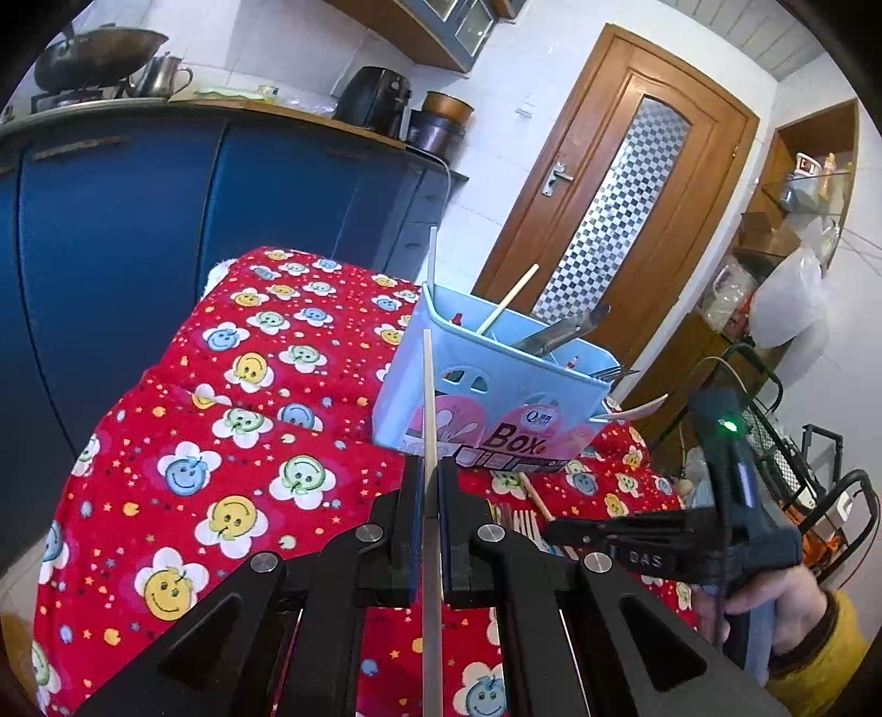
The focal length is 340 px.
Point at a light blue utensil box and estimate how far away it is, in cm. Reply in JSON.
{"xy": [491, 397], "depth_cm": 22.0}
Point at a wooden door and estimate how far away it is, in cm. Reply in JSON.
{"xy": [623, 221], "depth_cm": 123.8}
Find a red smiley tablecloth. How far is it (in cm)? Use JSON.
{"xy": [232, 442], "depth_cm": 18.8}
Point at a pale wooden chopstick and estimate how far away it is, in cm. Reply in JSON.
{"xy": [429, 397], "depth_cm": 15.0}
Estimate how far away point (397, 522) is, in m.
0.086
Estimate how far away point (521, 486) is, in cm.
26.5
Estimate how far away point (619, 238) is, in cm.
127.7
